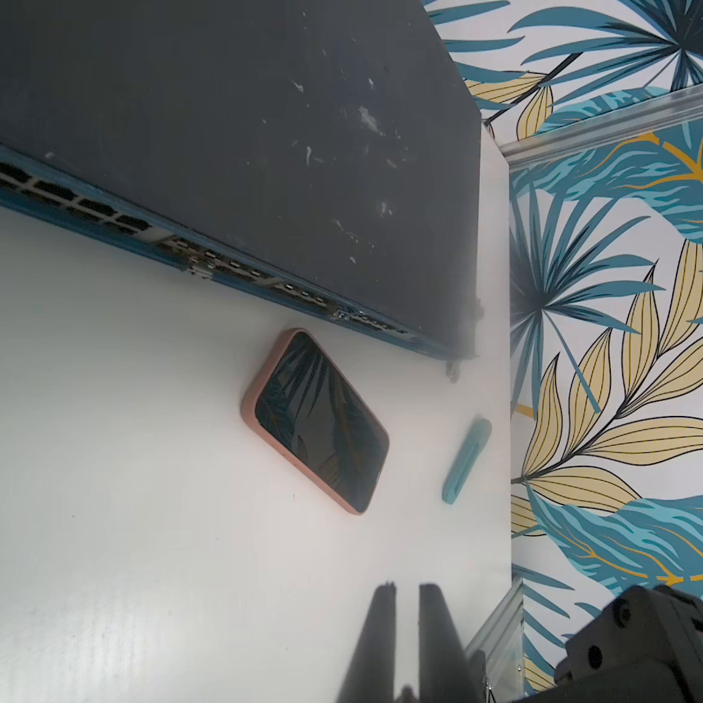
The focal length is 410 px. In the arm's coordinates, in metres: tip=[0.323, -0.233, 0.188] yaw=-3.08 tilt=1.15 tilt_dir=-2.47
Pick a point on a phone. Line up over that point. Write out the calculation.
Phone: pixel (316, 420)
Spot straight below the gripper: (61, 510)
Offset right in the image ~ 0.143 m
Offset up in the image ~ 0.030 m
Image right, in the arm's axes = (cos(yaw), sin(yaw)) = (cos(-3.08), sin(-3.08)) = (-0.998, -0.062)
Image up, in the arm's axes = (-sin(yaw), cos(yaw)) = (0.062, -0.998)
Move = offset right * image right + offset up * image up = 0.143 * (-0.998, -0.062) + 0.030 * (0.062, -0.998) = (-0.141, -0.039) m
Target = tip + move = (0.323, -0.233) + (-0.141, -0.039) = (0.182, -0.272) m
Distance to move = sqrt((-0.141)**2 + (-0.039)**2) = 0.146 m
Lined up to begin with (within 0.02 m)? 0.146 >= 0.02, so no
